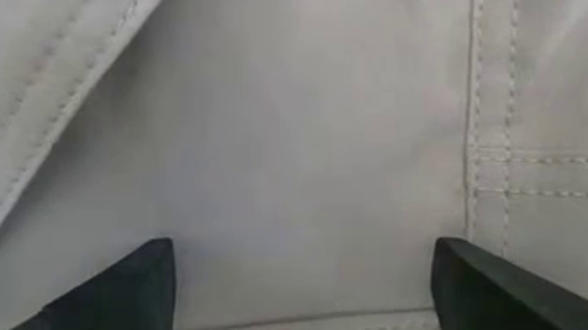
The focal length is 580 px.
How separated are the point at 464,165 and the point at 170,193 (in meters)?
0.055

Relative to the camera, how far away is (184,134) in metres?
0.105

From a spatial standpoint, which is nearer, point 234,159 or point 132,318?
point 132,318

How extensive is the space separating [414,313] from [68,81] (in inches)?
3.10

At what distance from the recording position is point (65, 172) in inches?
4.10

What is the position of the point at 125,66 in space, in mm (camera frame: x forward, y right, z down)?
(102, -30, -17)

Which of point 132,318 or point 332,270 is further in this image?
point 332,270

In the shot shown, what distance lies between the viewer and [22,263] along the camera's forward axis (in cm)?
10.7

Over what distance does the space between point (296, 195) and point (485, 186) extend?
35mm

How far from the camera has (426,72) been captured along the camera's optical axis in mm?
107

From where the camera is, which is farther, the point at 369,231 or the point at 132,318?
the point at 369,231

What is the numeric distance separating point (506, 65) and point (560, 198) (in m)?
0.026

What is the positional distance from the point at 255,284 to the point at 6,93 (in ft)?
0.188

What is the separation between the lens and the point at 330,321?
115mm

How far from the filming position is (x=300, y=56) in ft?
0.339

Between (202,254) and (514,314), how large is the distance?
55 mm

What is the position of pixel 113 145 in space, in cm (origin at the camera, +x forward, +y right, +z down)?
(10.4, -3.3, -0.4)

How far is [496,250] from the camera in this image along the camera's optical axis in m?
0.110

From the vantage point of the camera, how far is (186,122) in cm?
10.5

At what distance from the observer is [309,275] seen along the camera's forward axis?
0.111 m

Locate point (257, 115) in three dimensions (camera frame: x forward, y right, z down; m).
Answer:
(0.104, -0.007, -0.009)
